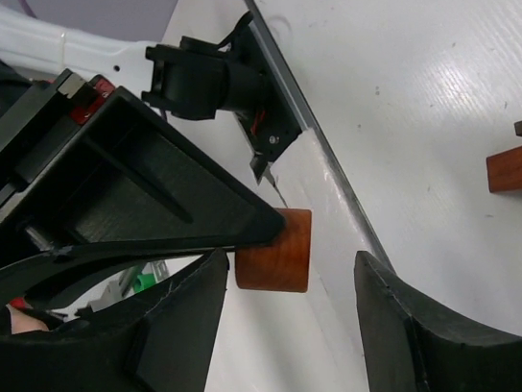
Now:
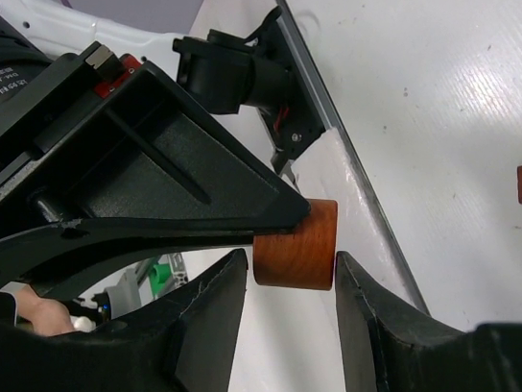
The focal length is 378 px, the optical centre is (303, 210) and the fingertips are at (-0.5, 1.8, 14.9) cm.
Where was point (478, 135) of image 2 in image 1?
[448, 130]
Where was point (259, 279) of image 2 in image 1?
[242, 284]
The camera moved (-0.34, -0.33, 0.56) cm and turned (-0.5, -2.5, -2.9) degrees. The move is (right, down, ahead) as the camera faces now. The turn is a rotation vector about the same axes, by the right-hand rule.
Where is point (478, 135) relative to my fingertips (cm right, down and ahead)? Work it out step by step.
Match in image 1: (448, 130)
Lens distortion: small
With the camera's turn undone = (448, 130) rotated by (0.5, 2.5, 2.9) degrees = (472, 133)
Parallax in x = 472 - 478 = -6 px, too small to triangulate
Depth by eye ~ 31.8 cm
Right of the camera ~ 14.9 cm
Down from the camera ~ -6.3 cm
From the fingertips = (right, down, depth) - fingertips = (14.9, -6.3, 31.8) - (-0.5, 1.8, 14.9) = (15.4, -8.1, 16.9) cm
Between the fingers? no
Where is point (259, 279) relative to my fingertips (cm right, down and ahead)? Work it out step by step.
Match in image 1: (242, 284)
Lens distortion: too large to triangulate
Depth by eye ~ 14.6 cm
Right of the camera = (x - centre x) * depth / focal length = (259 - 303) * 14.6 / 378 = -1.7 cm
Down from the camera = (y - centre y) * depth / focal length = (279 - 210) * 14.6 / 378 = 2.7 cm
From the fingertips = (right, down, depth) - fingertips = (-1.7, 2.7, 14.6) - (-0.5, 1.8, 14.9) = (-1.2, 0.9, -0.3) cm
Between the fingers? yes
